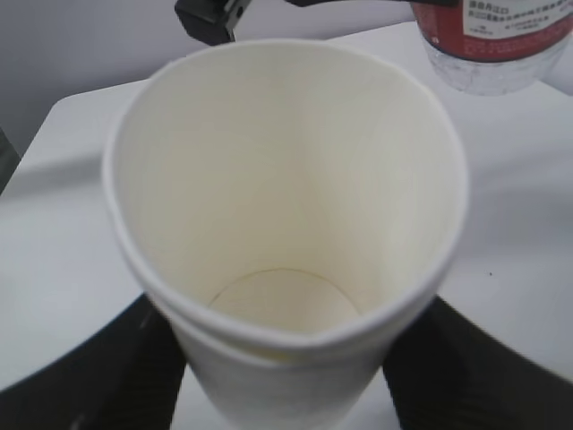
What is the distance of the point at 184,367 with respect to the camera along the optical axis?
11.0cm

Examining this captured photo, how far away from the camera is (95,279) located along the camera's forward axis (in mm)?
346

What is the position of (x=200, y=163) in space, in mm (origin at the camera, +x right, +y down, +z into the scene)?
(-23, -9, 116)

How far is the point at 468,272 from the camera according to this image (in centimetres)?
29.2

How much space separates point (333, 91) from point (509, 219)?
268 mm

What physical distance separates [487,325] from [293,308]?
15.6cm

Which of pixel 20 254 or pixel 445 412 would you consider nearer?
pixel 445 412

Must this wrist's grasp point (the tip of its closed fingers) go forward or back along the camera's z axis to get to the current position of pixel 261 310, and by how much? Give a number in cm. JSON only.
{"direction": "forward", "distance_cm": 3.4}

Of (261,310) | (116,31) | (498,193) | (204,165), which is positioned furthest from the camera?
(116,31)

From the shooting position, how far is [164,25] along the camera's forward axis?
2.192 feet

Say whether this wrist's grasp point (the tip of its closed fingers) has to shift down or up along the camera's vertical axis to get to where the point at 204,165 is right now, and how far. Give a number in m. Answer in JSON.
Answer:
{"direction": "up", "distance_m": 0.034}

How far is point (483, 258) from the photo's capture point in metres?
0.300

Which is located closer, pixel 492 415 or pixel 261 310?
pixel 492 415

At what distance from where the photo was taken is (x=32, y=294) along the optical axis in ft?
1.127

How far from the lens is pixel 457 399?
7.1 cm

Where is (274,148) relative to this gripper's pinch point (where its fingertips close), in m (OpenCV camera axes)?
(-0.003, -0.040, 0.004)

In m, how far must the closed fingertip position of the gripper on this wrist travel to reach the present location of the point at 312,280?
0.042

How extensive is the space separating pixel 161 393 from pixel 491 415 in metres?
0.062

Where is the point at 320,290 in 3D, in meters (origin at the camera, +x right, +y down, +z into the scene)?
(0.011, 0.033, 0.160)

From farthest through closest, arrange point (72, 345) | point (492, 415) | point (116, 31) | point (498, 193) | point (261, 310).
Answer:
point (116, 31) → point (498, 193) → point (72, 345) → point (261, 310) → point (492, 415)

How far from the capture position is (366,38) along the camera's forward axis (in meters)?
0.707

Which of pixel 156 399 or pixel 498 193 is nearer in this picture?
pixel 156 399

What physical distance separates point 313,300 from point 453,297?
0.154m

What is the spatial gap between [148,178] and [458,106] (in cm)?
45.1

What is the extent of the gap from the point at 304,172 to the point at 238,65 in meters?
0.039

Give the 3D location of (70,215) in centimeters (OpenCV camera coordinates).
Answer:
(-21.0, 1.6, 42.6)

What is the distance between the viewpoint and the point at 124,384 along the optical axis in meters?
0.069
